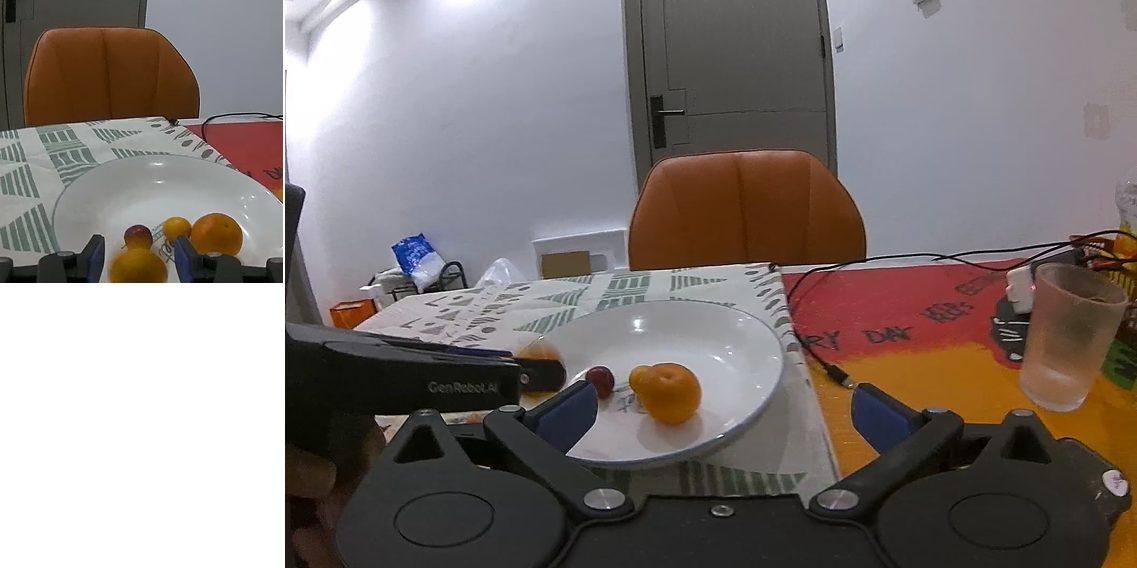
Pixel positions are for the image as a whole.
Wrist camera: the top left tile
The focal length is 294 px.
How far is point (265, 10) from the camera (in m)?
0.819
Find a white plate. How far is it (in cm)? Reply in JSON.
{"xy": [105, 193], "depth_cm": 27.8}
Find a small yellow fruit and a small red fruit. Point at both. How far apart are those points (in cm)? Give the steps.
Small yellow fruit: at (176, 227), depth: about 24.0 cm
Small red fruit: at (138, 235), depth: about 22.9 cm
Gap in the image plane: about 3.2 cm
Depth gap = 24.0 - 22.9 = 1.1 cm
Distance = sqrt(gap in the image plane^2 + depth gap^2) = sqrt(3.2^2 + 1.1^2) = 3.4 cm
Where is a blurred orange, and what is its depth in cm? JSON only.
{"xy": [138, 273], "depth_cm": 17.1}
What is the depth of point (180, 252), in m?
0.129
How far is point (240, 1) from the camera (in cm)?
91.0
